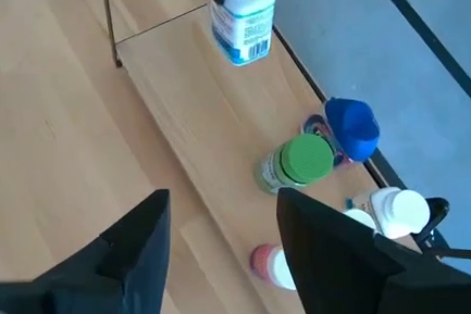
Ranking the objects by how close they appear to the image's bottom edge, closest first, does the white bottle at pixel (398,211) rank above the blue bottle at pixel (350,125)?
Yes.
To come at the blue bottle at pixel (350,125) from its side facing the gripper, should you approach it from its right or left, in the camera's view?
Left.
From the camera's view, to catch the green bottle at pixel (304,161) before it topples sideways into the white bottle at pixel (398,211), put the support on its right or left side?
Right.
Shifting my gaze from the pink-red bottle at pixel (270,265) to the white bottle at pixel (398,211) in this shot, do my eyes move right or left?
Right.
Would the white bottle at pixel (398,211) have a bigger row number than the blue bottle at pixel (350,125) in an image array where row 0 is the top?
Yes.
